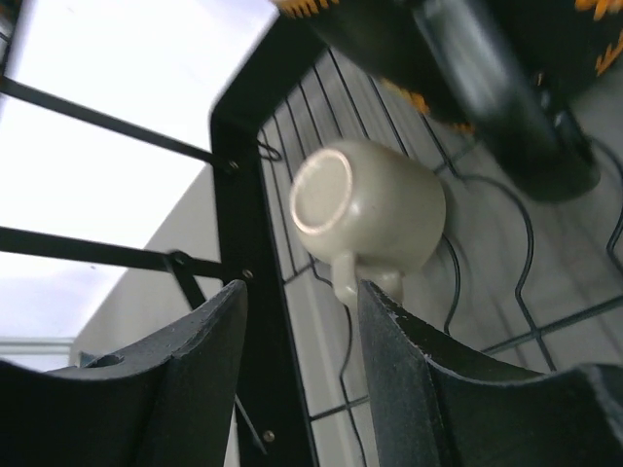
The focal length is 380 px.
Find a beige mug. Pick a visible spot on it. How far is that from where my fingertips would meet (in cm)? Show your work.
Where the fingertips would meet: pixel (301, 288), depth ≈ 14.9 cm
Beige mug: pixel (368, 206), depth ≈ 16.1 cm
Ahead = object depth - fingertip depth = 16.1 - 14.9 = 1.2 cm
Right of the fingertips ≈ 2.8 cm
Down from the fingertips ≈ -3.3 cm
Total distance = √(ahead² + right² + down²) = √(1.2² + 2.8² + (-3.3)²) = 4.5 cm
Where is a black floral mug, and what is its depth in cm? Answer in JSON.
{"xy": [494, 68], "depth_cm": 9.2}
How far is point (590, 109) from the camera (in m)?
0.167
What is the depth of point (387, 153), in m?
0.175
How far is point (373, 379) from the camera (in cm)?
11.3
